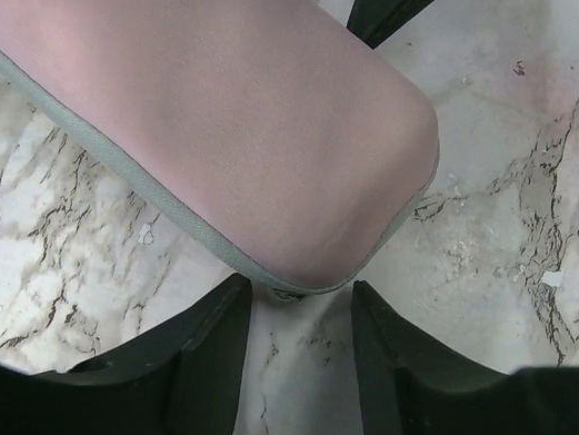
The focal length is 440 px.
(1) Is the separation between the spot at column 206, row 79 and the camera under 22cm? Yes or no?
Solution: Yes
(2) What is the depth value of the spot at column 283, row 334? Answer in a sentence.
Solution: The spot at column 283, row 334 sits 15.0cm from the camera.
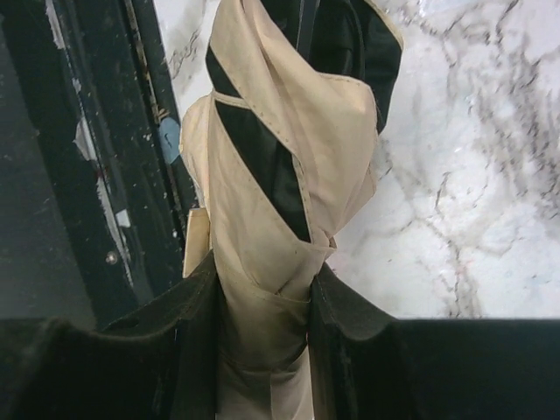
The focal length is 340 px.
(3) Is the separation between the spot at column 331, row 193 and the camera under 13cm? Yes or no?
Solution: Yes
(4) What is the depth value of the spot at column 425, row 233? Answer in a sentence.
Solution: The spot at column 425, row 233 sits 25.3cm from the camera.
